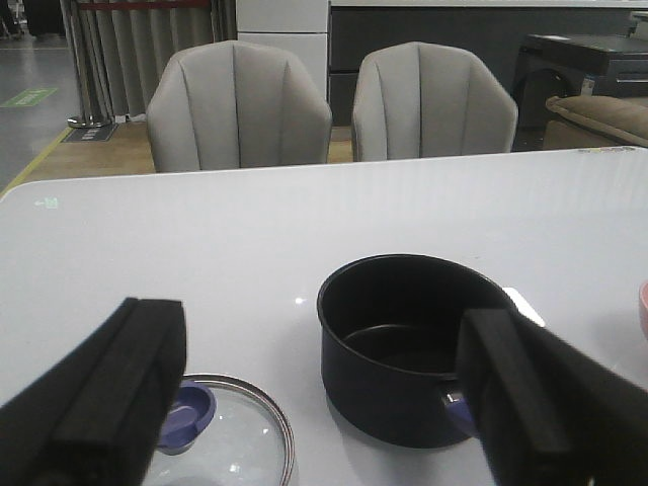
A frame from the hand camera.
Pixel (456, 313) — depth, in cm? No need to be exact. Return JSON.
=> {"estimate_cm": 48}
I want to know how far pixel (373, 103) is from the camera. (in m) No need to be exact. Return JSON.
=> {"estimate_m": 1.36}
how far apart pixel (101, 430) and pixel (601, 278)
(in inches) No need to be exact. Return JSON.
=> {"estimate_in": 26}
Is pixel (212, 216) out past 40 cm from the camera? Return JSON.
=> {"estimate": true}
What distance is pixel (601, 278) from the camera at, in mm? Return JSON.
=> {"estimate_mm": 619}
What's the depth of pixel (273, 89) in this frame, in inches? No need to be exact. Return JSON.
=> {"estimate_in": 54}
